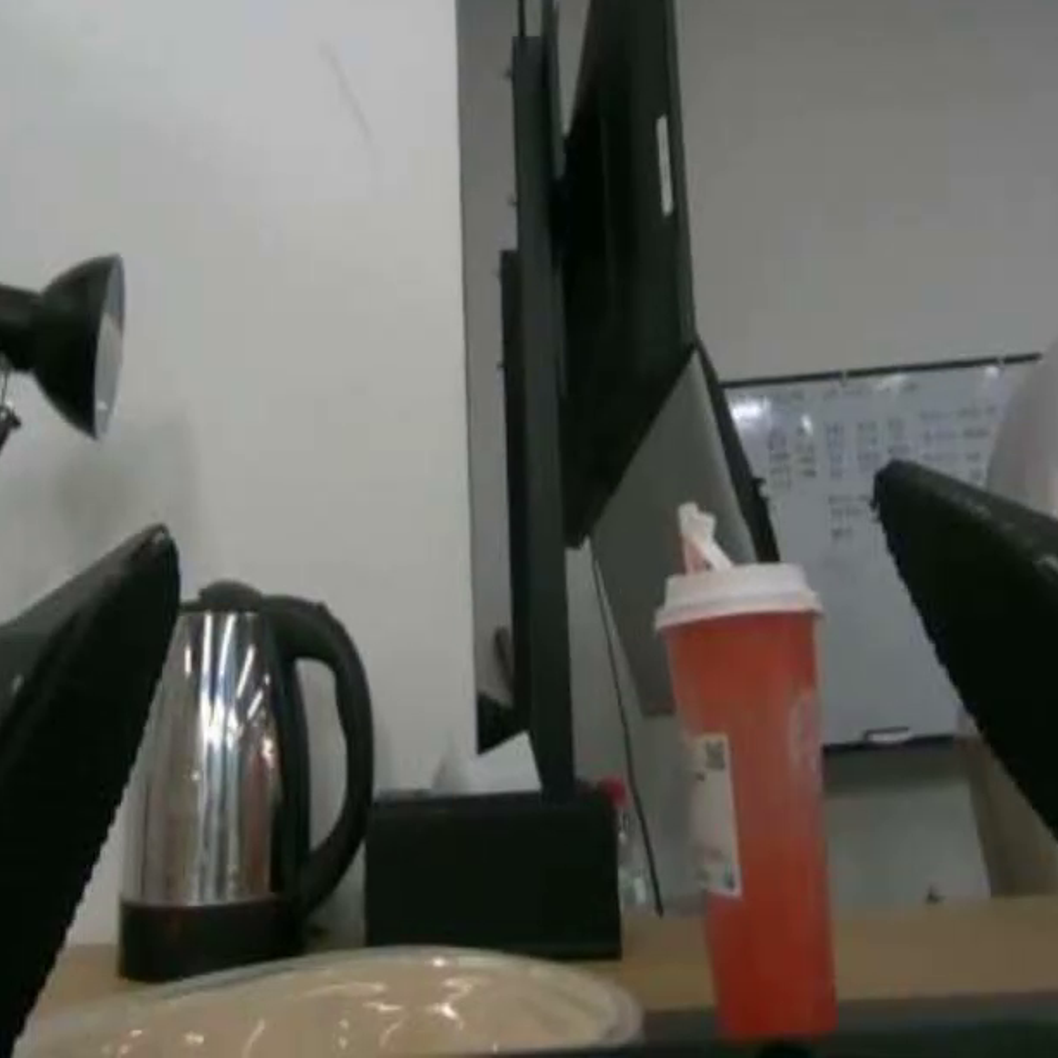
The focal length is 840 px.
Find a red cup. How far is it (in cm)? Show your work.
Pixel: (737, 629)
Edges: (692, 804), (821, 798)
Size in pixels = √((821 − 692)² + (804 − 798)²) = 129 px
Real size ≈ 6.3 cm
Distance = focal length × real size ÷ size in pixels = 840 × 6.3 ÷ 129 = 41.0 cm
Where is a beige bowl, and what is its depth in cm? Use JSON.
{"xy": [363, 1003], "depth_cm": 31.2}
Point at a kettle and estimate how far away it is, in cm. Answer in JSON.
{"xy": [225, 865], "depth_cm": 64.5}
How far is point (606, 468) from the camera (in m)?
1.133
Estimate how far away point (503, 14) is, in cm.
313.5
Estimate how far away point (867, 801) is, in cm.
291.1
